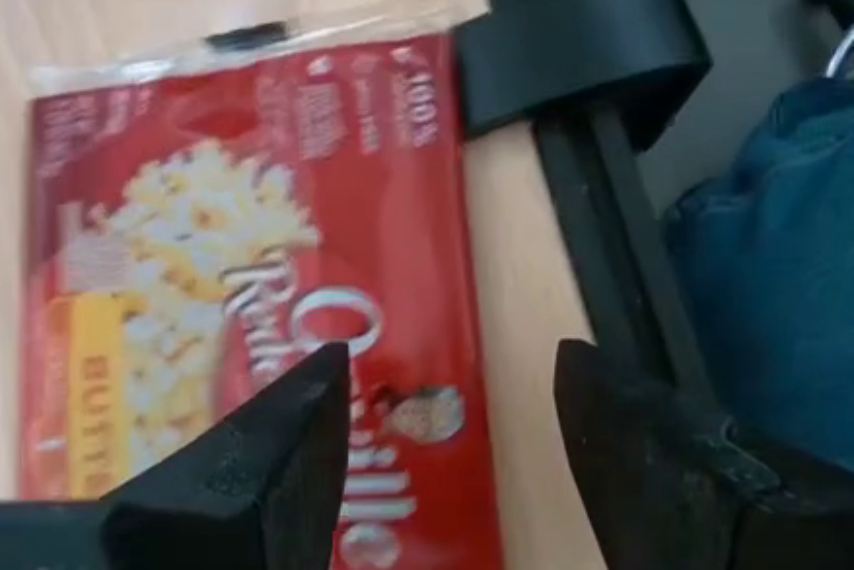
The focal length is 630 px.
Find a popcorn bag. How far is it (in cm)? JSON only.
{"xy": [249, 236], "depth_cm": 13.5}
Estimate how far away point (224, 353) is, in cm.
13.1
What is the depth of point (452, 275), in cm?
12.7
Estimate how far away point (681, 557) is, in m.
0.07
